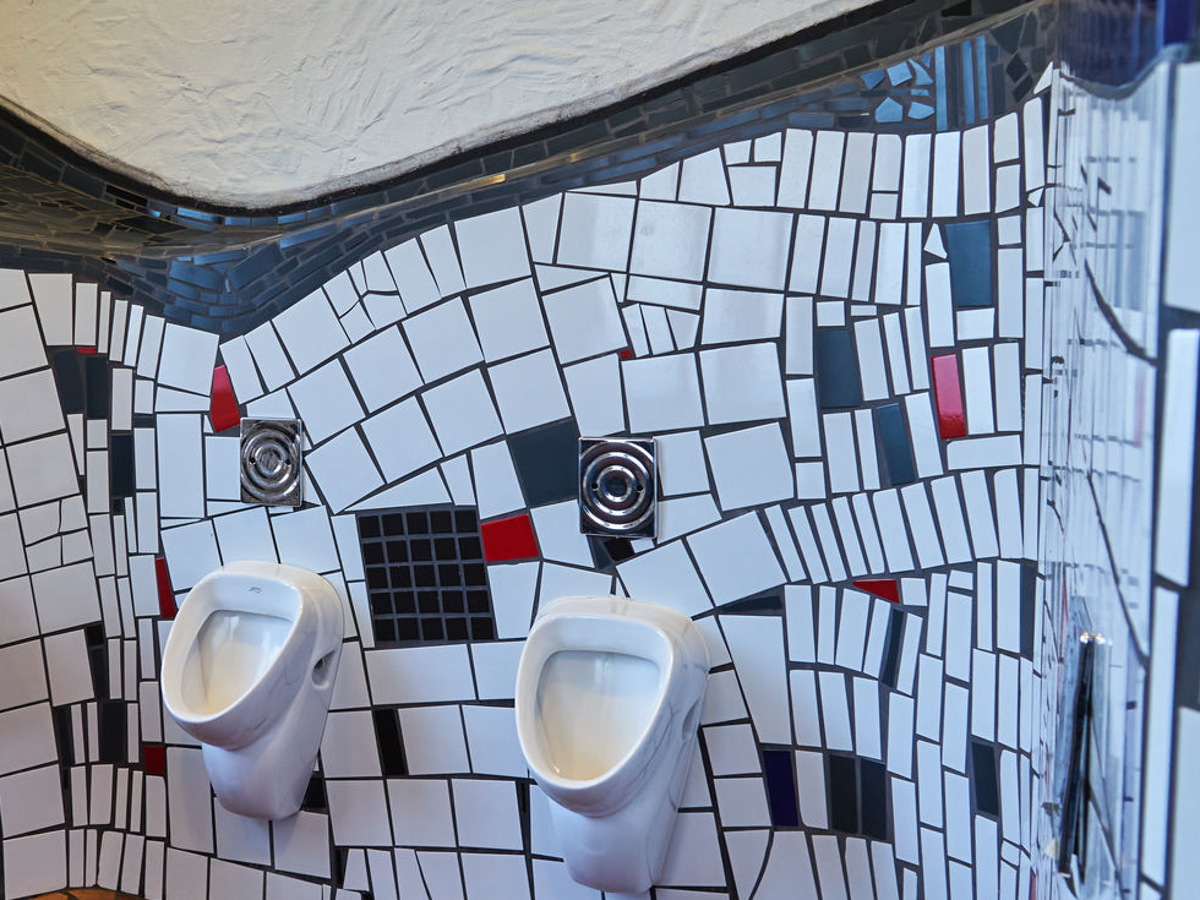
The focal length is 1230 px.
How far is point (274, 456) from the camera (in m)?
2.760
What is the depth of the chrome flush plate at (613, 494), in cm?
238.1
